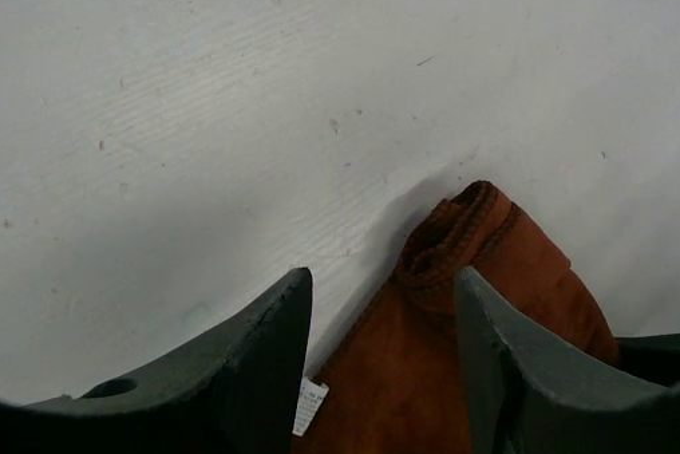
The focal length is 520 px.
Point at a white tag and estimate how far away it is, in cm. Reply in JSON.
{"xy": [313, 394], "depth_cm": 25.0}
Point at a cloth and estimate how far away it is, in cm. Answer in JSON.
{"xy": [387, 438], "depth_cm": 26.1}
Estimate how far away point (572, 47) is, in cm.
33.1
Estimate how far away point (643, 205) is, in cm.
36.1
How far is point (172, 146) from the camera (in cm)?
22.4
